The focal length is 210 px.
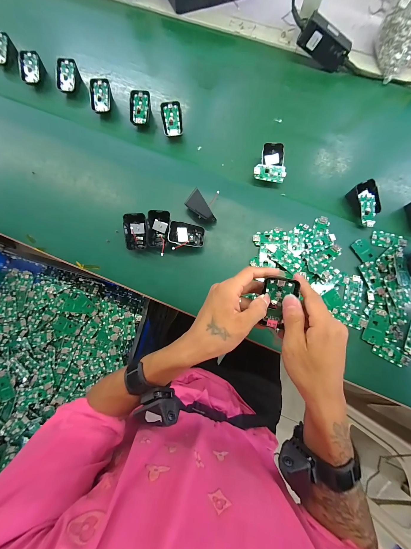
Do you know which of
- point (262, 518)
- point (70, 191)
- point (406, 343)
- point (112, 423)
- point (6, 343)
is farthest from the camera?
point (6, 343)

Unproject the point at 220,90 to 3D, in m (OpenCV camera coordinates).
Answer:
(0.037, -0.445, 0.506)

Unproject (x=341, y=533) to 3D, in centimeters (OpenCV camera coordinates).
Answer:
(16.1, 30.6, 25.3)

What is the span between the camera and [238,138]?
1.580 feet

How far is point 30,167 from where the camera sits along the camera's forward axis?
463 mm

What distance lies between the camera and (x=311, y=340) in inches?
9.11

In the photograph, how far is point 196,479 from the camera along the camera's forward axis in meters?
0.240

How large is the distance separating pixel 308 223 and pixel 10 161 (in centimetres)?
65.9

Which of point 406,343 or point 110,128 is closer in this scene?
point 406,343

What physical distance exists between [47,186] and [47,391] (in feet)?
1.507

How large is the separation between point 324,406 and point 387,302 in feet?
0.942

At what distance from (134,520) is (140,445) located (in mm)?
93

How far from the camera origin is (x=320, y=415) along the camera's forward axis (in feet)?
0.755

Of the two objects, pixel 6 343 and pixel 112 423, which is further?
pixel 6 343

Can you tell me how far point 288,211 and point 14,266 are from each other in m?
0.728

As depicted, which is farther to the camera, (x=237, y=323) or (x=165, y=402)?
(x=165, y=402)

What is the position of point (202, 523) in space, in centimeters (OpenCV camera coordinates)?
(-0.2, 22.6, 19.5)

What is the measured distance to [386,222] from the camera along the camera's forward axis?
463 mm

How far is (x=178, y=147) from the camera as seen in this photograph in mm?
487

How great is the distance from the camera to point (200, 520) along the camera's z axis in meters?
0.197

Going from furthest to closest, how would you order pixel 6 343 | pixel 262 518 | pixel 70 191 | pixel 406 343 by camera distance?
1. pixel 6 343
2. pixel 70 191
3. pixel 406 343
4. pixel 262 518

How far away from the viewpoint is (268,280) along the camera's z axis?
262 millimetres

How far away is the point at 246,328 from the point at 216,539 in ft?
0.595
